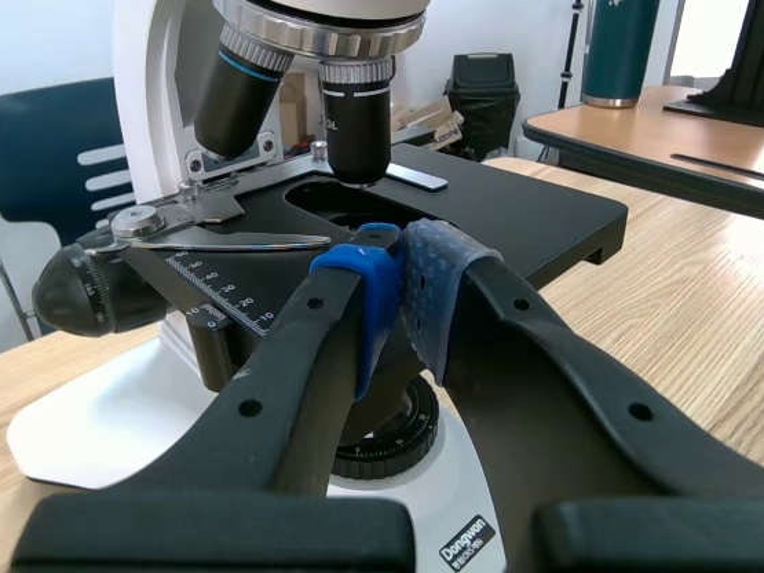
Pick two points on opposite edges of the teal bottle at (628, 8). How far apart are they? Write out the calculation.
Real span ≈ 9.7 cm
Endpoints: (597, 3), (656, 13)
Span in the image = √((656 - 597)² + (13 - 3)²) = 60 px
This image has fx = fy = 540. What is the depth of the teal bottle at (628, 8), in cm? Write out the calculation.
Distance from the camera = focal length · real span / span in the image = 540 · 9.7 / 60 = 87.3 cm
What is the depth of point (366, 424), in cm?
12.9
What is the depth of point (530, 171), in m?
0.719
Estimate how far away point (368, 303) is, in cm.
11.2
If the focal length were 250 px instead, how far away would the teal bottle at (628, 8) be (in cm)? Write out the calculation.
Distance from the camera = focal length · real span / span in the image = 250 · 9.7 / 60 = 40.4 cm
